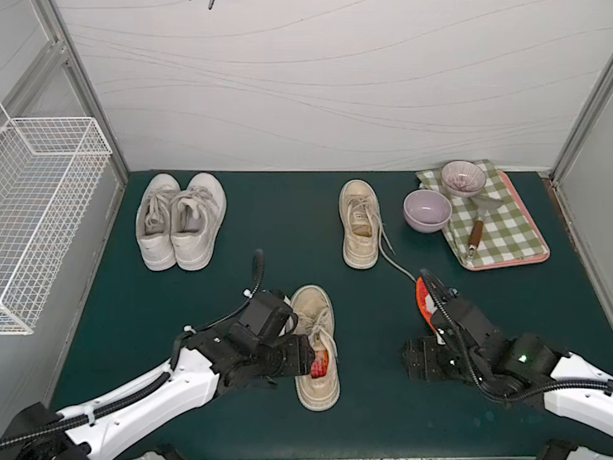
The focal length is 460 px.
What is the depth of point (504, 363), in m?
0.591
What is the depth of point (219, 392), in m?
0.603
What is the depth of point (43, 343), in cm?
90.6
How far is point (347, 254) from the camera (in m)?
1.043
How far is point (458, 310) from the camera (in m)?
0.620
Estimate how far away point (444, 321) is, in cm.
60.9
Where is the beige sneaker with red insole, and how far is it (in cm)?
(358, 200), 107.9 cm
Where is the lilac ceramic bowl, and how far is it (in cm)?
(425, 210), 112.5 cm
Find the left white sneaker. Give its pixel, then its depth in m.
(154, 224), 1.040 m
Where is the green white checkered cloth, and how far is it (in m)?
(498, 236), 1.102 m
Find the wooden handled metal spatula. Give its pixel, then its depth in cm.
(485, 206), 113.6 cm
